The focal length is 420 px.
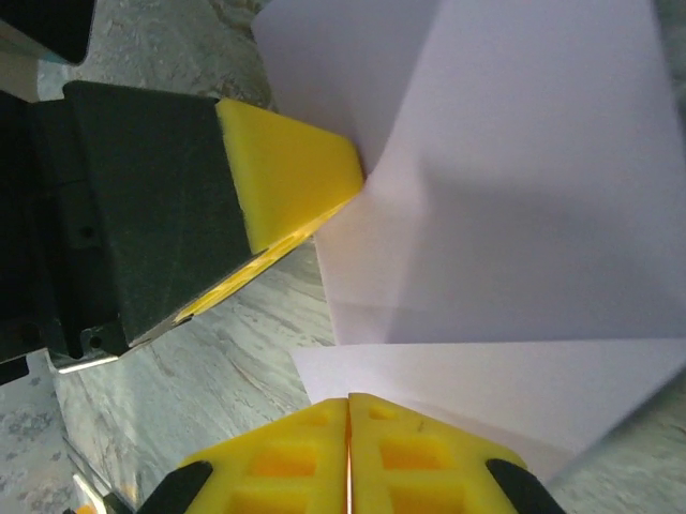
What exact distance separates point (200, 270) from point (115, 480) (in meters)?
0.462

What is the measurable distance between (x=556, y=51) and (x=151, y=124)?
8.4 cm

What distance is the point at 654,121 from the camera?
7.2 cm

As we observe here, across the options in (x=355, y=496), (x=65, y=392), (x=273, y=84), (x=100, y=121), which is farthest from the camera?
(x=65, y=392)

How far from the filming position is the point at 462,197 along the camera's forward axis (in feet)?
0.327

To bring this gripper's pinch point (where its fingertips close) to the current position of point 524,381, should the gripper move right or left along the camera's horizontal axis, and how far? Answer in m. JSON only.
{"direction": "right", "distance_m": 0.042}

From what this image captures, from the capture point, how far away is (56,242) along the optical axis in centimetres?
9.7

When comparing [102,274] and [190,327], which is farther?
[190,327]

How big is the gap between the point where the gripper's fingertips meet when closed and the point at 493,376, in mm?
38

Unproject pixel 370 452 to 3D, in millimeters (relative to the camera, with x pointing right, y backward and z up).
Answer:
(4, -67, -31)

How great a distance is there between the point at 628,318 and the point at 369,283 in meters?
0.066

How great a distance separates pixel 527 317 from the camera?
0.095m

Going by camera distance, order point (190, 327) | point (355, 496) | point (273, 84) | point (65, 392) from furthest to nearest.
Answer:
point (65, 392)
point (190, 327)
point (273, 84)
point (355, 496)

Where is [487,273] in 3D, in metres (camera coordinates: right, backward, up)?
(0.034, -0.100, -0.004)

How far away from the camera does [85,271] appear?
9.9 cm

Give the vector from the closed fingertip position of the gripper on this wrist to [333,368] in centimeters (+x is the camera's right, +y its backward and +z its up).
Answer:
(-0.5, -5.3, -0.4)

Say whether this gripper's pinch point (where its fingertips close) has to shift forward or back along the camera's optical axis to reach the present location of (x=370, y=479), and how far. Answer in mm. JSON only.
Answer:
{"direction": "back", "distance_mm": 34}

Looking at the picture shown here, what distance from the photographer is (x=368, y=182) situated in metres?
0.118

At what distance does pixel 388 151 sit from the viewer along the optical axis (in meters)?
0.111

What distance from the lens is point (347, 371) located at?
142 millimetres

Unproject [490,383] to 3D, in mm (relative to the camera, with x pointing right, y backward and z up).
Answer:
(37, -106, -32)

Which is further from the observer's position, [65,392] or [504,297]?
[65,392]

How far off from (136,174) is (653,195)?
102 millimetres

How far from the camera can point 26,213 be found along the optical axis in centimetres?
9.4

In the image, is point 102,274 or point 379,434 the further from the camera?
point 102,274

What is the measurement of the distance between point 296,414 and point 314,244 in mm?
69

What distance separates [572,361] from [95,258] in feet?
0.365
